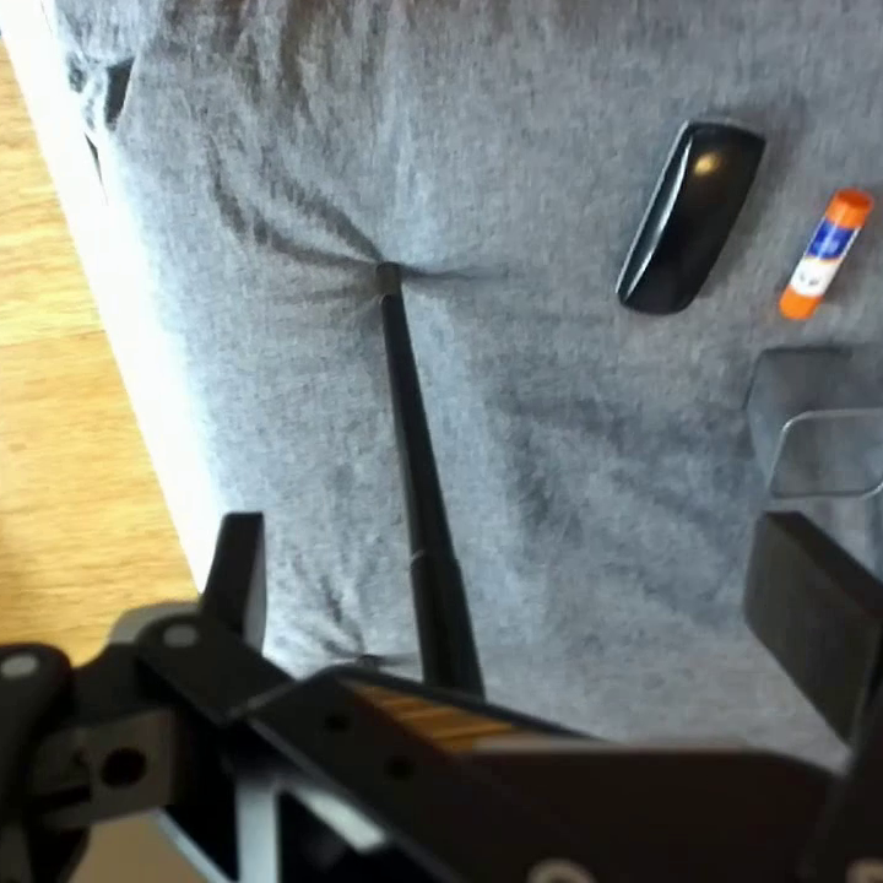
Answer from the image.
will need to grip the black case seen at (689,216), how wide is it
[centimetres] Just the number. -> 6.7
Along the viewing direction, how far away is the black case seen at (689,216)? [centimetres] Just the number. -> 68.2
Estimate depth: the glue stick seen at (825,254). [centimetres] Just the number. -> 70.0
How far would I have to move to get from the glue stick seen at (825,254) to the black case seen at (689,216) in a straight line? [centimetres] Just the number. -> 11.7
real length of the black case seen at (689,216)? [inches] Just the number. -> 6.1
